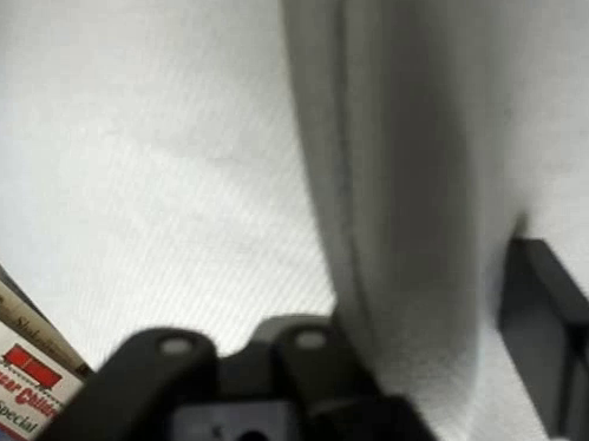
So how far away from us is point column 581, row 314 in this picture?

Around 0.133 m.

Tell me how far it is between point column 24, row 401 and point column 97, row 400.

Around 0.491 m.

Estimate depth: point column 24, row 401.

Around 0.566 m.

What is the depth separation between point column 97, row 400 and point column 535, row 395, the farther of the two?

Around 0.026 m.

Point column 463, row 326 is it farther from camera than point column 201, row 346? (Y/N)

Y.

